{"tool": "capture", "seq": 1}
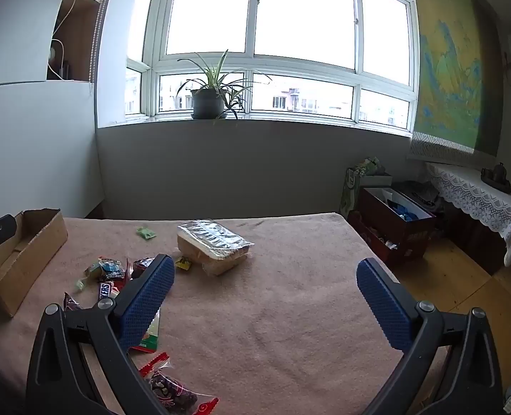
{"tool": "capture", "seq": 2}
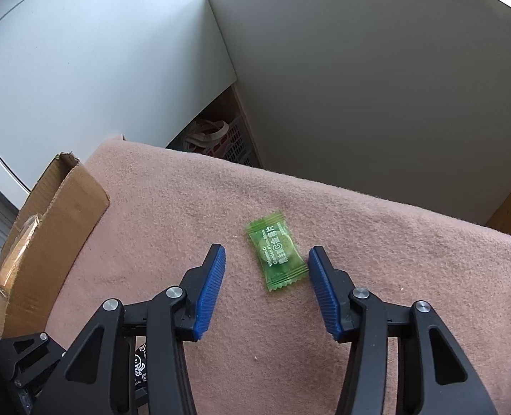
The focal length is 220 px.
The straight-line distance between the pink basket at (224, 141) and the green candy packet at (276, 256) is 648 millimeters.
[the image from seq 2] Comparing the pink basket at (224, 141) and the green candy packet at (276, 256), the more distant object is the pink basket.
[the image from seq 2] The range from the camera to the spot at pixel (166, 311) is 67 millimeters.
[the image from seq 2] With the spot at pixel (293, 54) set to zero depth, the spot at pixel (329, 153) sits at 218 millimeters.
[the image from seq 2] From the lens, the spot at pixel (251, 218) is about 153 millimeters away.
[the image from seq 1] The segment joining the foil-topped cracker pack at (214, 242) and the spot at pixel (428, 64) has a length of 1316 millimeters.
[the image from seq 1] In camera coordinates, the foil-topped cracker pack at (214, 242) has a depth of 333 millimeters.
